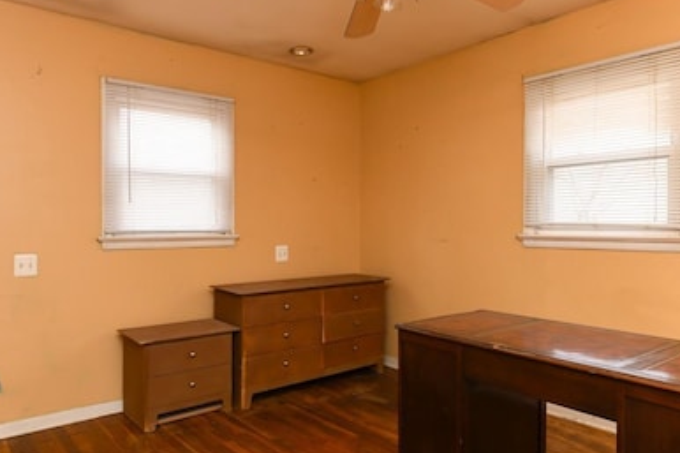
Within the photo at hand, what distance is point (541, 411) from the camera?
2.39 metres

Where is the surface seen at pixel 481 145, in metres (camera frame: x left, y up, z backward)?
(-1.02, 0.57, -3.92)

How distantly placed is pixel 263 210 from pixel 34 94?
5.73 ft

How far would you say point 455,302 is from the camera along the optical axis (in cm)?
408

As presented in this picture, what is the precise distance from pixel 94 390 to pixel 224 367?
86 centimetres

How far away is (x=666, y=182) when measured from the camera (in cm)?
300

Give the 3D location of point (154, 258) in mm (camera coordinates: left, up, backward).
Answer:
(1302, -231, -3650)

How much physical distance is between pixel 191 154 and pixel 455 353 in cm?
258

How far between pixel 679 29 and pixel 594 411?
7.65ft

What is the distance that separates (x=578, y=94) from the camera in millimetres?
3399

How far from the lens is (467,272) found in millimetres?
3986

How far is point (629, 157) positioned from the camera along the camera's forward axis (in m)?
3.15

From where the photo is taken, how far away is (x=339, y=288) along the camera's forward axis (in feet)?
13.4

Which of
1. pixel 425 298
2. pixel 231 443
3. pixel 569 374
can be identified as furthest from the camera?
pixel 425 298

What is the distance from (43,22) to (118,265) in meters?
1.54

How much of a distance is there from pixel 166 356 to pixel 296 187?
1857 millimetres

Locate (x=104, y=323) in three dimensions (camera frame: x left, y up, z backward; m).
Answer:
(1.56, -0.65, -3.41)

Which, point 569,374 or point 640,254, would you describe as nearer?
point 569,374

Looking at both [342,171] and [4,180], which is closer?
[4,180]

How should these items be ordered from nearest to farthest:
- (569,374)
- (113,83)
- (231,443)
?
(569,374) → (231,443) → (113,83)

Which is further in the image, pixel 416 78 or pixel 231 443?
pixel 416 78

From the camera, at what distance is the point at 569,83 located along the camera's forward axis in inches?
135

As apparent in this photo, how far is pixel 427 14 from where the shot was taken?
344cm
